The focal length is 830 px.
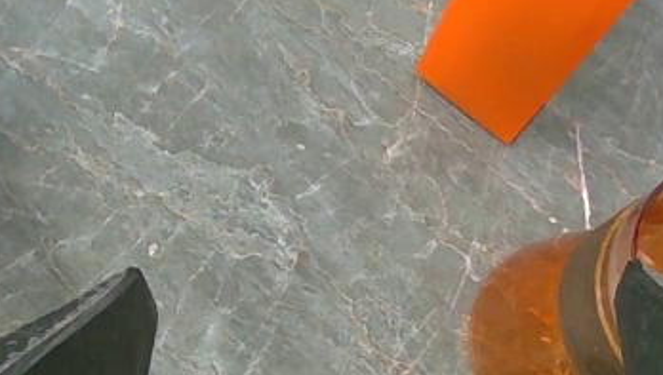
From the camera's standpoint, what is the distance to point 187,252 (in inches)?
13.11

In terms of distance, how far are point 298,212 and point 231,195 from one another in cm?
2.8

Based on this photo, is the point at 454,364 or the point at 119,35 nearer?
the point at 454,364

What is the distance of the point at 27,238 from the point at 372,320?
0.453 feet

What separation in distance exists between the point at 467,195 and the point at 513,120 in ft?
0.124

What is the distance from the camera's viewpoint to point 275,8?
374 mm

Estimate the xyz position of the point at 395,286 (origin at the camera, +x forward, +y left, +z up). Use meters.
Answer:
(0.339, -0.027, -0.041)

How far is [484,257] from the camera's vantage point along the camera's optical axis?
1.142 feet

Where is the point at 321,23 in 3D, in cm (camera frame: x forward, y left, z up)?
(37.5, 0.4, 7.4)

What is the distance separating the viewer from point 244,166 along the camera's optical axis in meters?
0.348

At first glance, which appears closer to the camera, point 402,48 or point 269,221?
point 269,221

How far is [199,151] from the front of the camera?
34.7cm

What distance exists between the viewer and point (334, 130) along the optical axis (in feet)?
1.178

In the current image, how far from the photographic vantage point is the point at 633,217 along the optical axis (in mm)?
230

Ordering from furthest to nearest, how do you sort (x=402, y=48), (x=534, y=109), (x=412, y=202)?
(x=402, y=48)
(x=412, y=202)
(x=534, y=109)

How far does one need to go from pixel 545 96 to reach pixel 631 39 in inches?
4.15

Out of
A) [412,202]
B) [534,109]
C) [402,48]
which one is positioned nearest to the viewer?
[534,109]

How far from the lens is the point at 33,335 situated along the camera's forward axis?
0.370 feet

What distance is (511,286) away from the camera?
33.6cm

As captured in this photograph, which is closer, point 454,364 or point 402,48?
point 454,364

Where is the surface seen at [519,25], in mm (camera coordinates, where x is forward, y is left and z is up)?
(289, -67, 57)

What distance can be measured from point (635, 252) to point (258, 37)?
20.4 cm

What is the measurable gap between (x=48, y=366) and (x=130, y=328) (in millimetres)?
33
